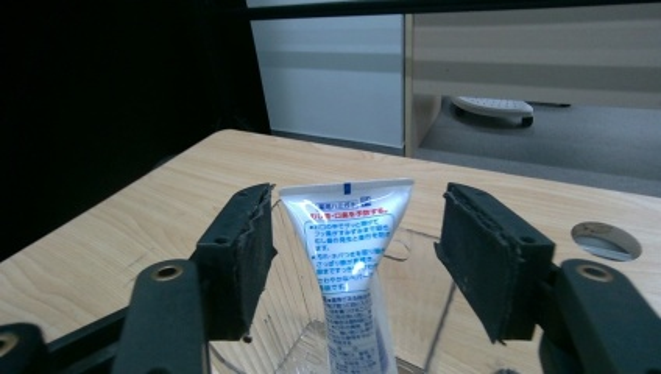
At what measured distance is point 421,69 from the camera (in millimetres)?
1323

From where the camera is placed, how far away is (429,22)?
1209 millimetres

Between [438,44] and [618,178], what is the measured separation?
87.5 cm

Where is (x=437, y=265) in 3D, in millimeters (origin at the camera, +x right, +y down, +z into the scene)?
(95, 70, 298)

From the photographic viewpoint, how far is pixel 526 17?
1079 millimetres

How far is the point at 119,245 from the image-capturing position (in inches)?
14.55

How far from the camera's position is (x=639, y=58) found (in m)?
1.023

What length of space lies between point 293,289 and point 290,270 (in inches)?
0.88

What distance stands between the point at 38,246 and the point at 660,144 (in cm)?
210.1

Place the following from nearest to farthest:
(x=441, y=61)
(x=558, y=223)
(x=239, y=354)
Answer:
(x=239, y=354)
(x=558, y=223)
(x=441, y=61)

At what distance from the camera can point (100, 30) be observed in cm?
93.6

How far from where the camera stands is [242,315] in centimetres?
7.2

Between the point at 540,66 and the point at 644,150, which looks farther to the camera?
the point at 644,150

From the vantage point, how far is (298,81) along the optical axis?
1.583 metres

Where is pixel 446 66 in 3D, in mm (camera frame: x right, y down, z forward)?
(442, -456, 1279)

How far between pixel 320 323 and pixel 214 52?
3.944 ft

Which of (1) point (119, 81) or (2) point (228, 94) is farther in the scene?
(2) point (228, 94)
